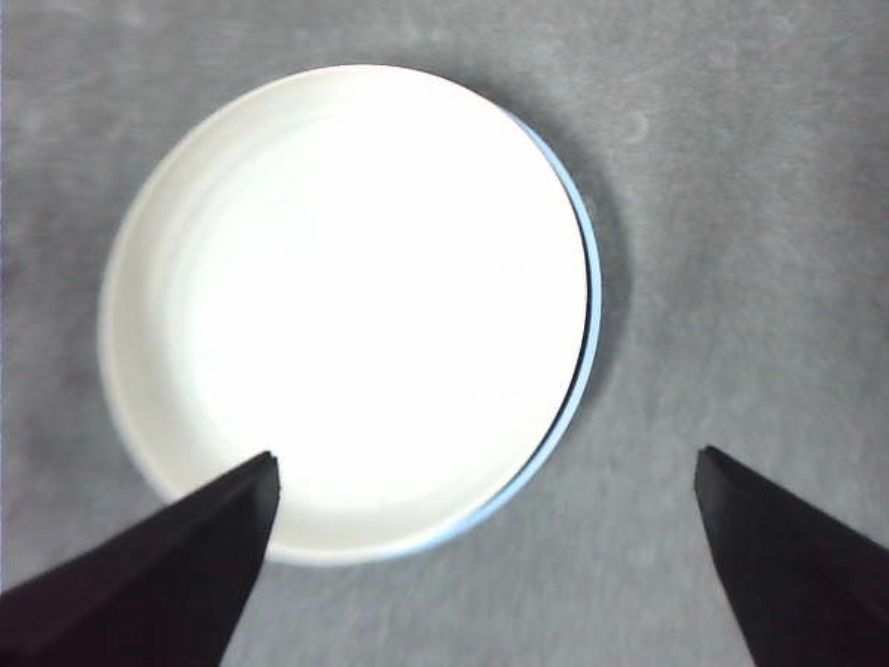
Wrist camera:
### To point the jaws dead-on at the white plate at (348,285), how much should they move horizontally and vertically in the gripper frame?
Left 64 mm, then down 29 mm

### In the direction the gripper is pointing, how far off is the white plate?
~186 mm

